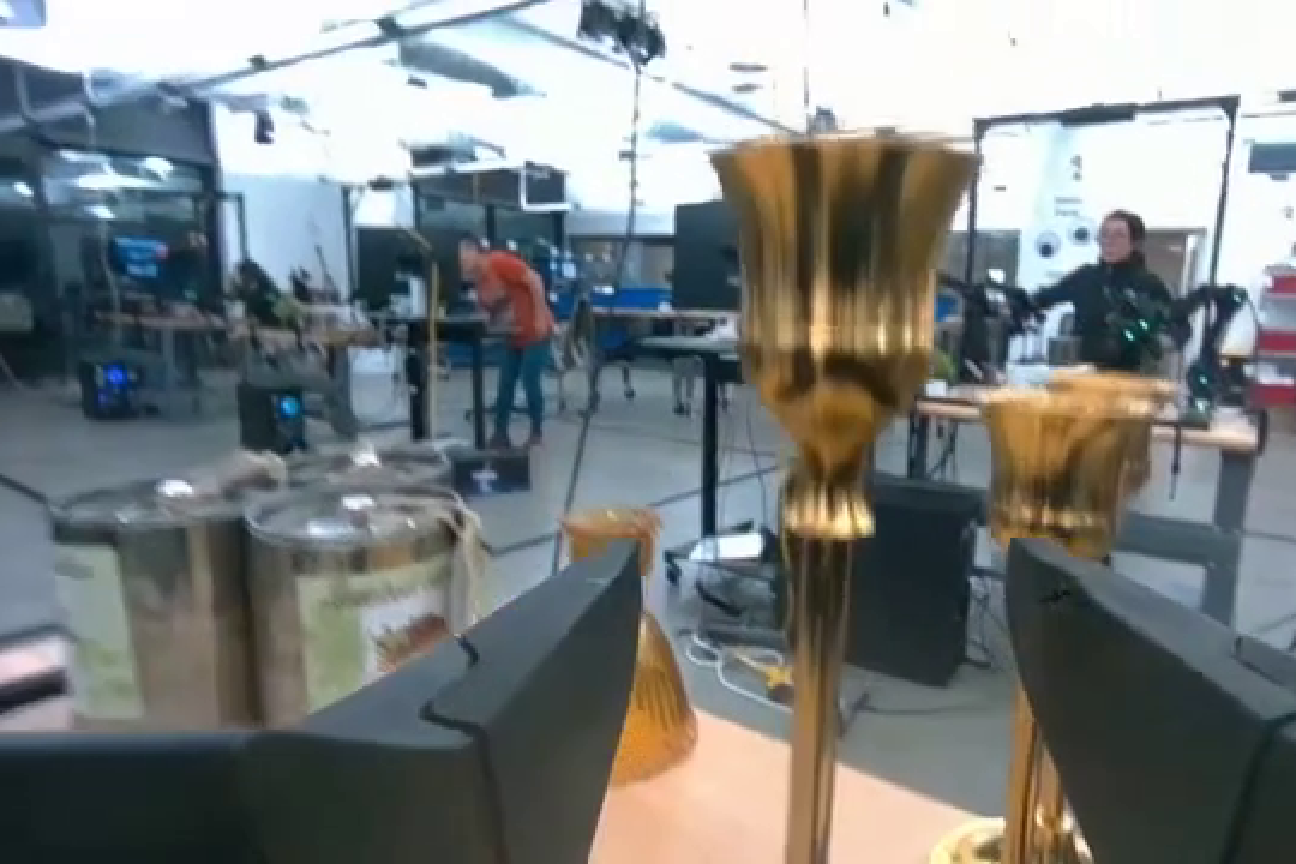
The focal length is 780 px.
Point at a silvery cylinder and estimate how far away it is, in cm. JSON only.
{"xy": [354, 548], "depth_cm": 27.1}
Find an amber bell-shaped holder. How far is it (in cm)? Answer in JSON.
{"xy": [843, 202], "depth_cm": 8.6}
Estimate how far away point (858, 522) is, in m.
0.095
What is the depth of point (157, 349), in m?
5.353
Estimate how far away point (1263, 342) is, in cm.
537.7
